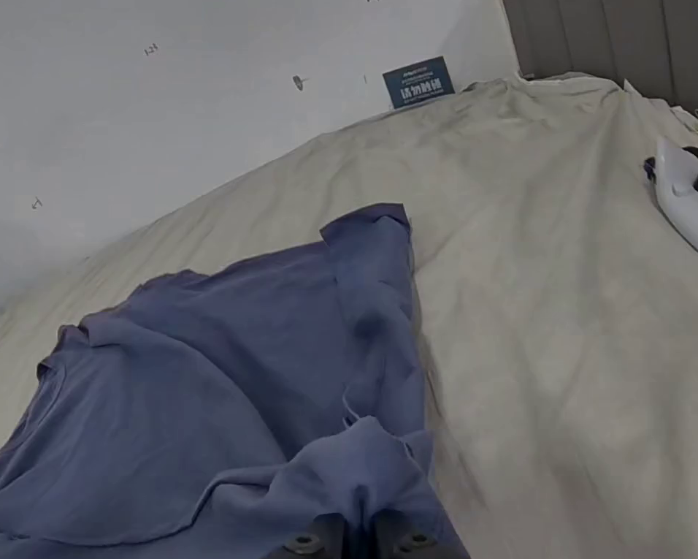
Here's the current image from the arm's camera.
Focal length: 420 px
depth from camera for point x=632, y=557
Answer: Roughly 12.7 centimetres.
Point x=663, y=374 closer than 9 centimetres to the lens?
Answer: No.
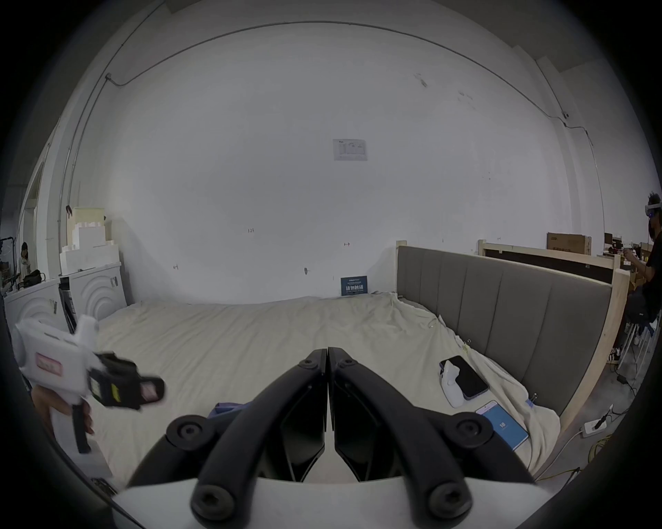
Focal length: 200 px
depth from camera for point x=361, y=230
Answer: Roughly 124.0 centimetres.
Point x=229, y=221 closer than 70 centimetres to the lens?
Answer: No.
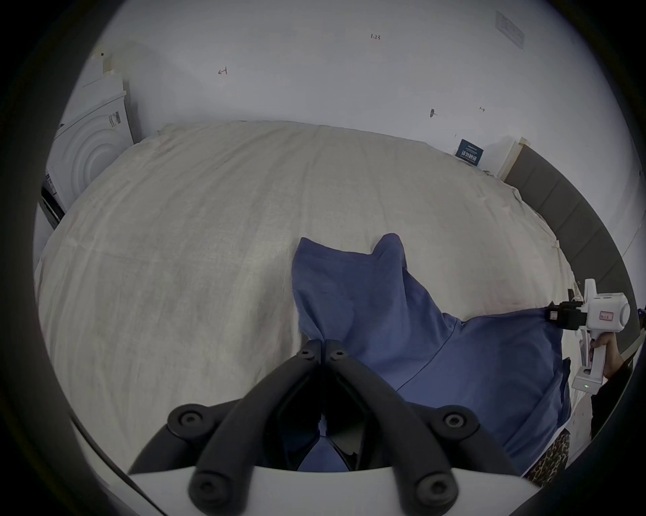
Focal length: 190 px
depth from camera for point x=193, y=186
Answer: Roughly 29.1 centimetres.
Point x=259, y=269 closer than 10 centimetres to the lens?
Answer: No.
